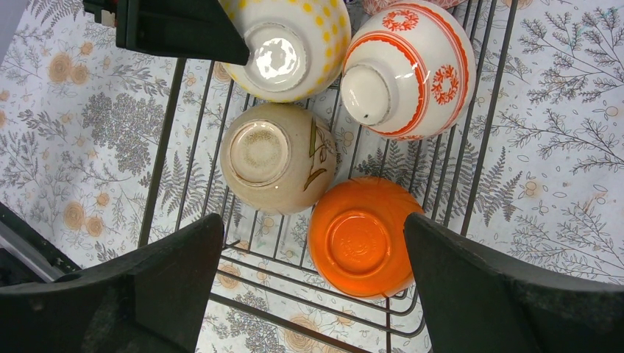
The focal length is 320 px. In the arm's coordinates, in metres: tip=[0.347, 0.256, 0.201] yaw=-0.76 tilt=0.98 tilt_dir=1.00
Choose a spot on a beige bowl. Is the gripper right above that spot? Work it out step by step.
Beige bowl: at (276, 158)
Spot straight below the gripper: (353, 213)
Gap right in the image ≈ -0.065 m
Gap up in the image ≈ 0.047 m
Image right, in the arm's axes = (cos(yaw), sin(yaw)) = (cos(-0.76), sin(-0.76)) = (0.725, -0.689)
Image up, in the arm's axes = (-sin(yaw), cos(yaw)) = (0.689, 0.725)
Move = gap right * image right + gap up * image up = -0.065 * (0.725, -0.689) + 0.047 * (0.689, 0.725) = (-0.015, 0.079) m
New position = tip + move = (0.347, 0.256) + (-0.015, 0.079) = (0.332, 0.335) m
Length of the move = sqrt((-0.015)^2 + 0.079^2) = 0.080 m
Lined up (within 0.02 m)? 0.080 >= 0.02, so no
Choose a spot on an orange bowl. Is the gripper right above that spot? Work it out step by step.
Orange bowl: at (360, 239)
Spot straight below the gripper: (353, 213)
Gap right in the image ≈ 0.004 m
Gap up in the image ≈ -0.022 m
Image right, in the arm's axes = (cos(yaw), sin(yaw)) = (cos(-0.76), sin(-0.76)) = (0.725, -0.689)
Image up, in the arm's axes = (-sin(yaw), cos(yaw)) = (0.689, 0.725)
Move = gap right * image right + gap up * image up = 0.004 * (0.725, -0.689) + (-0.022) * (0.689, 0.725) = (-0.012, -0.019) m
New position = tip + move = (0.347, 0.256) + (-0.012, -0.019) = (0.335, 0.237) m
Length of the move = sqrt((-0.012)^2 + (-0.019)^2) = 0.022 m
Lined up (within 0.02 m)? 0.022 >= 0.02, so no
